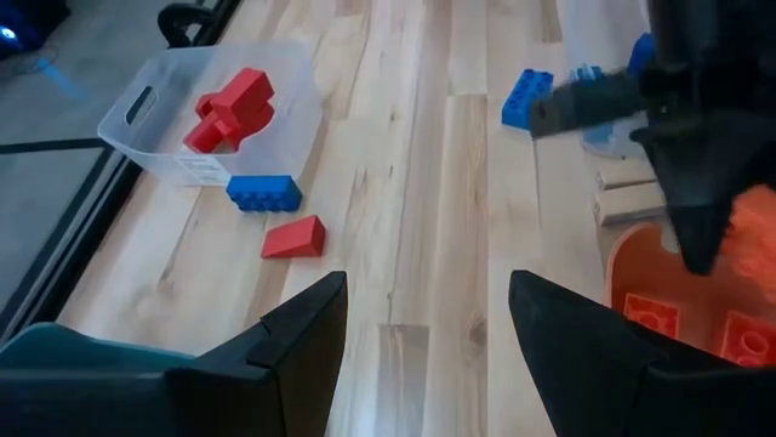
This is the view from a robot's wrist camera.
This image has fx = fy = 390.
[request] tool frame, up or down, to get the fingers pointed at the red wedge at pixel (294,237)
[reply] down
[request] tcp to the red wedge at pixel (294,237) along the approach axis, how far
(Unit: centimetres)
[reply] approximately 23 centimetres
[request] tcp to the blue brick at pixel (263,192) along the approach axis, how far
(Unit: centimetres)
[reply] approximately 26 centimetres
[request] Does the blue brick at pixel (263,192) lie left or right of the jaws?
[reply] left
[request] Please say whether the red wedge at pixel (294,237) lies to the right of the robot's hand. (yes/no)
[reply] no
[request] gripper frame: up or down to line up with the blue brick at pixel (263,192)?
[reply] down
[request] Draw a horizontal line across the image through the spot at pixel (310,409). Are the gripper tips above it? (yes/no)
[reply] yes
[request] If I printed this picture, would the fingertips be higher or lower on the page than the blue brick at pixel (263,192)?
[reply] lower
